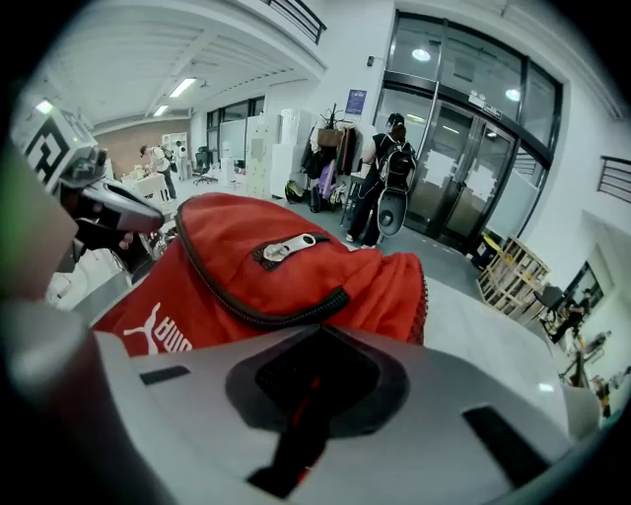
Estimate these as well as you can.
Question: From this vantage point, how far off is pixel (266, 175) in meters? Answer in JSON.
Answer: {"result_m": 2.70}

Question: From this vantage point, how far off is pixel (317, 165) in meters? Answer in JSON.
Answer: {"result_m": 2.10}

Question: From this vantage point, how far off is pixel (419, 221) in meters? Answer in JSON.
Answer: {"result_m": 2.54}

